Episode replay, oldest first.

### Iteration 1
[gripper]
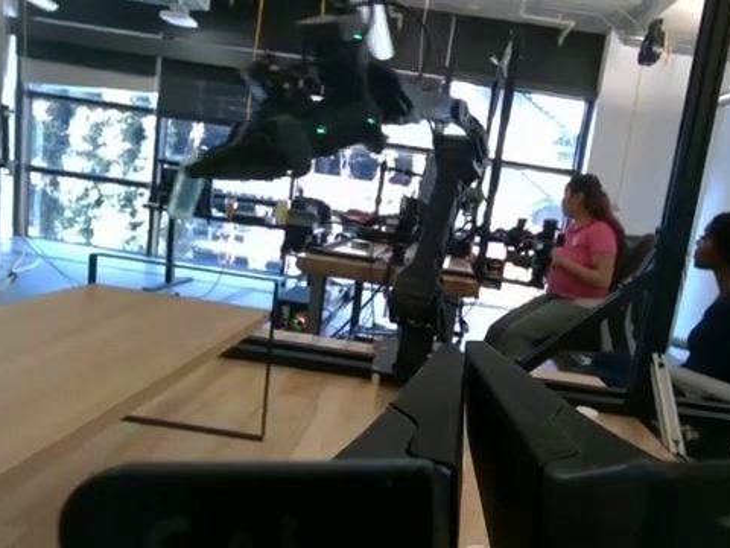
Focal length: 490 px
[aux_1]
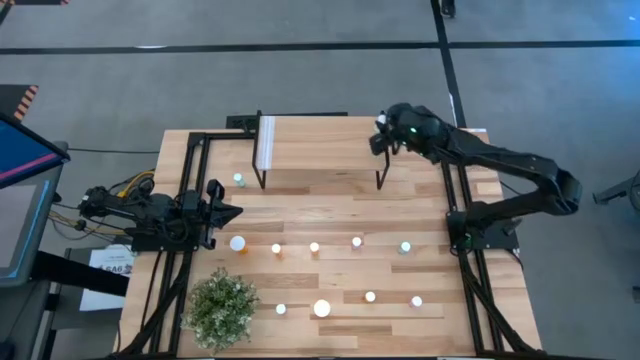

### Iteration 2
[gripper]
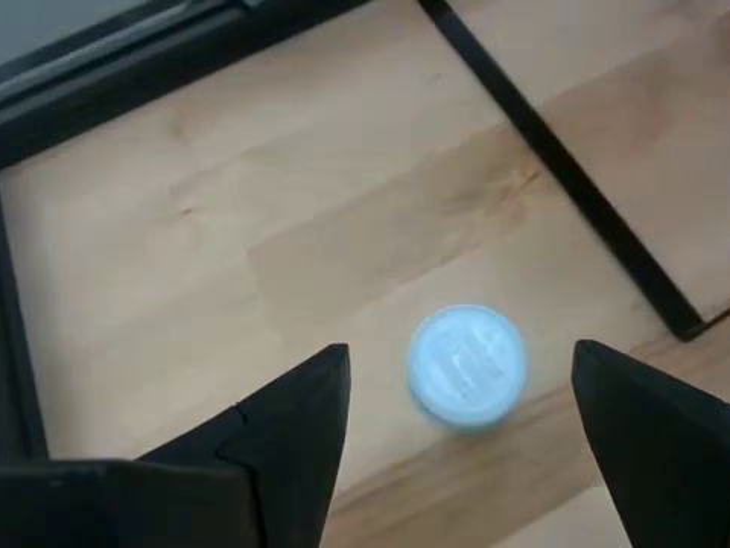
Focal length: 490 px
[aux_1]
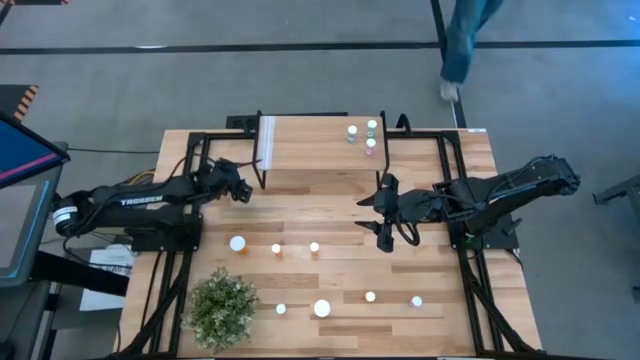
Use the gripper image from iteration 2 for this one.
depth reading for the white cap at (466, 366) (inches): 4
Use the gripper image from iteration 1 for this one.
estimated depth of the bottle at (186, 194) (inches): 19
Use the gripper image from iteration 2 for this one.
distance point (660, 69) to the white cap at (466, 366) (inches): 7
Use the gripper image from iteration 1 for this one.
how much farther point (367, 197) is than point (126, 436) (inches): 127
